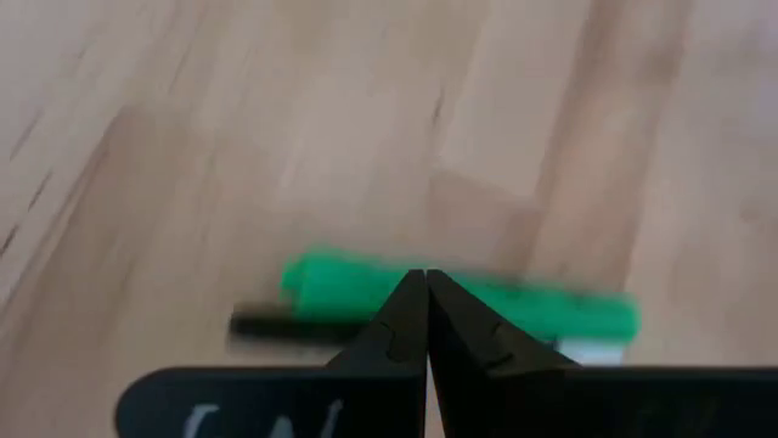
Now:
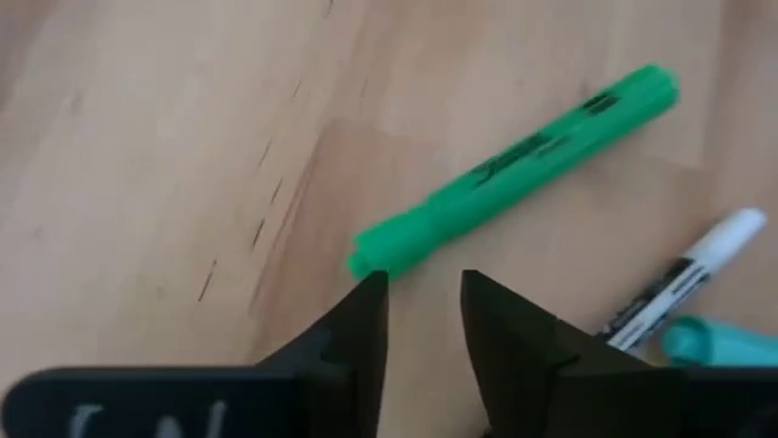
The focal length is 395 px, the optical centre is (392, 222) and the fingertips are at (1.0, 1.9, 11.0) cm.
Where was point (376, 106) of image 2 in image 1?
[196, 93]
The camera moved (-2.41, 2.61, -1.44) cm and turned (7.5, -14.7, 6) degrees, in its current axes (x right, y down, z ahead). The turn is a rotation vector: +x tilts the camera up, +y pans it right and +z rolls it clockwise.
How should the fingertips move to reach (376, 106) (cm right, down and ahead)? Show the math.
Same point in image 1: (196, 93)
Lens distortion: small
Without the rotation = (196, 93) rotated by (-7.5, 14.7, -6) degrees = (306, 170)
Parallax in x = 306 - 376 = -70 px
Pixels from centre = 306 - 392 = -86 px
Depth = (focal length * move right - pixels from centre * move ahead) / parallax = (395 * (-2.41) - (-86) * (-1.44)) / (-70) = (-951.95 - 123.84) / (-70) = -1075.79 / (-70) = 15.4 cm
Right of the camera = (x - centre x) * depth / focal length = (376 - 392) * 15.4 / 395 = -0.6 cm
Down from the camera = (y - centre y) * depth / focal length = (106 - 222) * 15.4 / 395 = -4.5 cm
From the fingertips = (right, down, depth) - fingertips = (-0.6, -4.5, 15.4) - (1.0, 1.9, 11.0) = (-1.6, -6.4, 4.4) cm
Between the fingers? no
